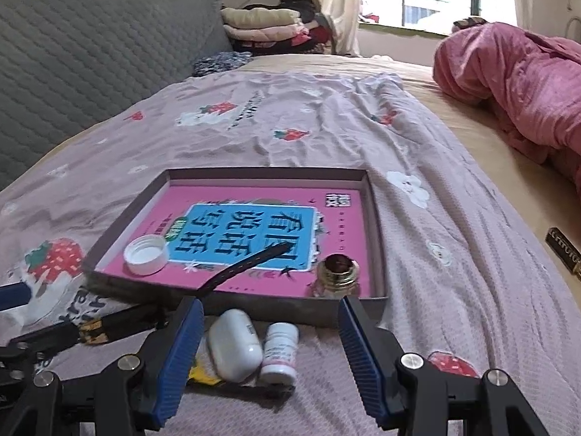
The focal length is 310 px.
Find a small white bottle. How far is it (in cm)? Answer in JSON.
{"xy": [281, 351], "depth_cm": 21.4}
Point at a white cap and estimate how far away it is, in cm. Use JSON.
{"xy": [147, 255], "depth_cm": 31.3}
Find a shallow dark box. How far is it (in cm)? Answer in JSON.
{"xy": [226, 174], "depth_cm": 43.5}
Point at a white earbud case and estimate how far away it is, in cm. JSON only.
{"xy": [234, 348], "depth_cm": 21.7}
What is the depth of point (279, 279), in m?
0.287
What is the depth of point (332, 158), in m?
0.509
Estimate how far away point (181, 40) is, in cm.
122.9
